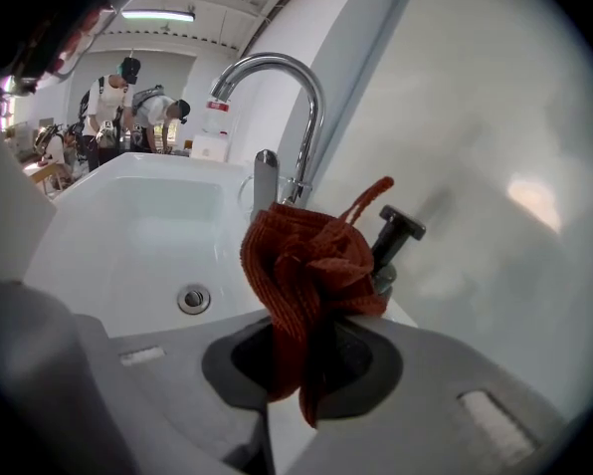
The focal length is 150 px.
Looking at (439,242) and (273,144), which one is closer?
(439,242)

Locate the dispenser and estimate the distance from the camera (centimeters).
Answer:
(395, 234), 9.9 centimeters

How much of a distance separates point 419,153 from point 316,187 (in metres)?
0.321

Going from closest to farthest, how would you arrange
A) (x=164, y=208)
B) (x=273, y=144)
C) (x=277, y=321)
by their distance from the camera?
(x=277, y=321)
(x=164, y=208)
(x=273, y=144)

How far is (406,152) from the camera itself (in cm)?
25.9

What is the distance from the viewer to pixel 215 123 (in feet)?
3.201

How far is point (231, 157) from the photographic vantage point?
1033mm

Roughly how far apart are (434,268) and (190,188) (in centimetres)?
62.9

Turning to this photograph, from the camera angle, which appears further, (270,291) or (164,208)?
(164,208)

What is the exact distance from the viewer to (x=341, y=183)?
0.412m

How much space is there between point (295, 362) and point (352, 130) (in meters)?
0.514

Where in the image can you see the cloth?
(307, 271)

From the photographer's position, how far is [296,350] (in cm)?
7.0

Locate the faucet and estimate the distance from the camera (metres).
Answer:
[315,102], 0.149 metres

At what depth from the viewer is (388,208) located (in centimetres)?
10.1

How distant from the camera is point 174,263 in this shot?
0.286m

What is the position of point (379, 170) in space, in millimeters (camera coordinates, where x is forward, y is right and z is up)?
(316, 200, 160)

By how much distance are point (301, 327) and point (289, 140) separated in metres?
0.486

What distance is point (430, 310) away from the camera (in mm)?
223

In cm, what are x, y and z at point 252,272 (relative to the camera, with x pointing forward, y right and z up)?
(7.5, -2.3, -1.8)
